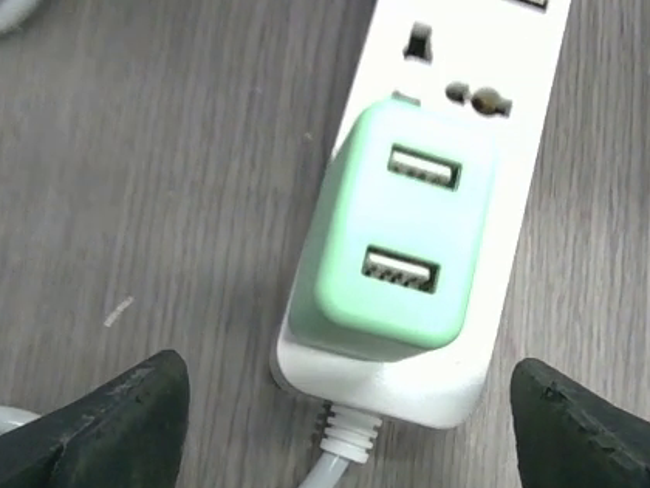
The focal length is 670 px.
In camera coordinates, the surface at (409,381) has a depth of 15 cm.
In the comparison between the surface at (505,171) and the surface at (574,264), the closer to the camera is the surface at (505,171).
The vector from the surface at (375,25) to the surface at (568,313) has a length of 10 cm.
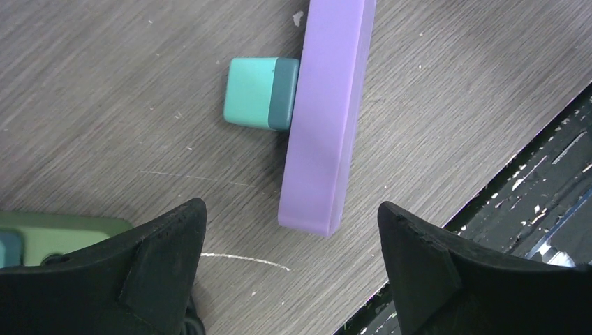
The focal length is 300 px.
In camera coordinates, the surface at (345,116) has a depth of 16 cm.
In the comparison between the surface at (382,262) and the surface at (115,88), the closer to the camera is the surface at (115,88).
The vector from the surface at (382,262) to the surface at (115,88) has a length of 22 cm.
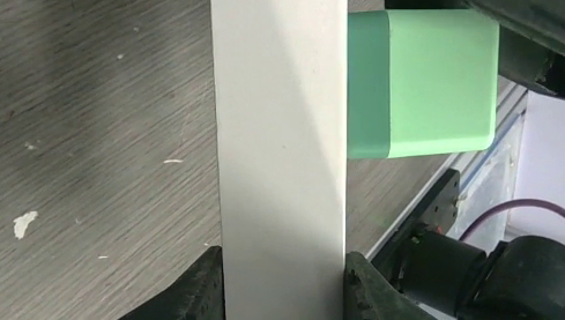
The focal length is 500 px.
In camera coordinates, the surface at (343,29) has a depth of 12 cm.
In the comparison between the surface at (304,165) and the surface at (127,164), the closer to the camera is the surface at (304,165).
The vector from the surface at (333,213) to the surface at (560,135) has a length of 61 cm.
